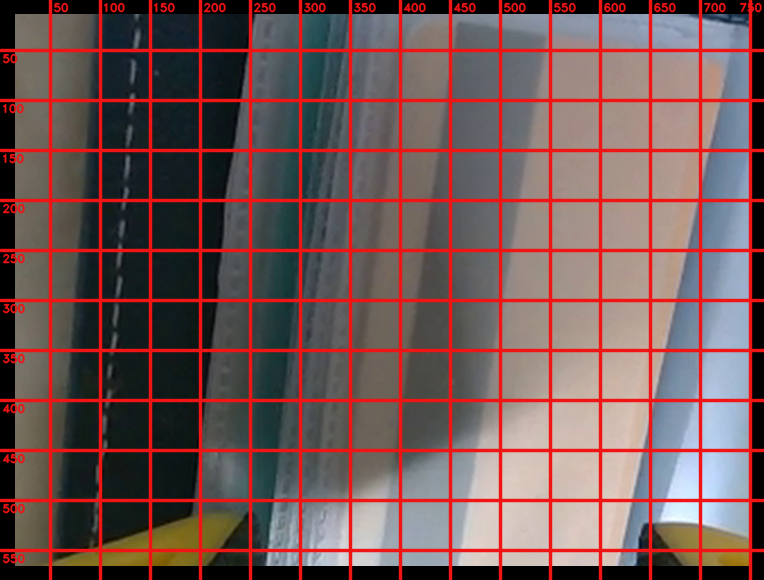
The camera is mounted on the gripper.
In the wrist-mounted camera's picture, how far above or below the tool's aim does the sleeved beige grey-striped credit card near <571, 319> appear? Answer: Up by 0.013 m
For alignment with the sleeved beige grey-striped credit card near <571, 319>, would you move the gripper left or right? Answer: Right
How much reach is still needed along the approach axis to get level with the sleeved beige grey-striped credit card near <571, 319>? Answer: 0.028 m
